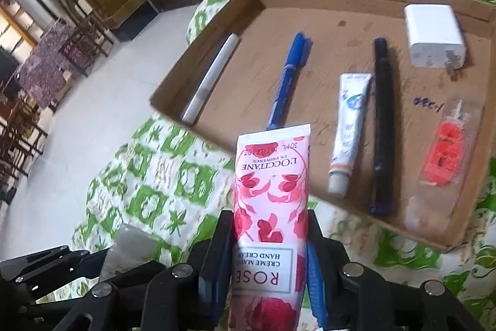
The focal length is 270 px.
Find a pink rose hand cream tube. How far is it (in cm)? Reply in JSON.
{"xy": [271, 225], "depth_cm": 10.1}
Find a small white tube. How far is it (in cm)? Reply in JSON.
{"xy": [348, 132], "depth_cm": 18.5}
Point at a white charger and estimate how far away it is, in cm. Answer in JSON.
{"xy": [435, 35], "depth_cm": 17.0}
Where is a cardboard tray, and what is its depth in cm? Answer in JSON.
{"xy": [477, 176], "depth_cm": 11.5}
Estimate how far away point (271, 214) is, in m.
0.104
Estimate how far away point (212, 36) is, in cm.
31.0
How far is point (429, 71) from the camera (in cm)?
18.8
